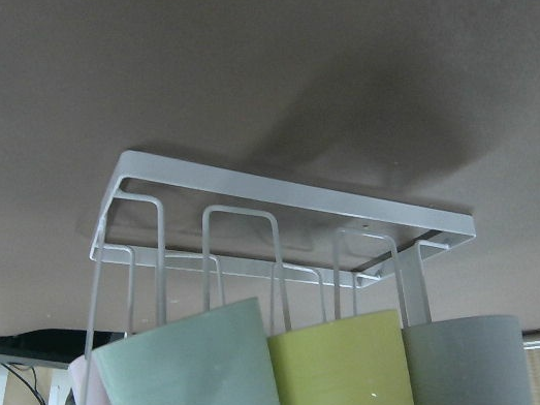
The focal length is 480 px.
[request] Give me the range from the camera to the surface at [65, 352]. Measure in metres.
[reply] Approximately 0.629 m.
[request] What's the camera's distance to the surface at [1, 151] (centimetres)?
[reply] Approximately 22.8 cm.
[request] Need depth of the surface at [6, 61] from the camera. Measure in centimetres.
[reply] Approximately 17.7 cm.
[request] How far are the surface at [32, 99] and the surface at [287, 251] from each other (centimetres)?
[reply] Approximately 20.8 cm.
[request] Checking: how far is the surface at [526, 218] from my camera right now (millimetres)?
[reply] Approximately 315 mm.
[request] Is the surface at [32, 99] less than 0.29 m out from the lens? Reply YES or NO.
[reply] YES.
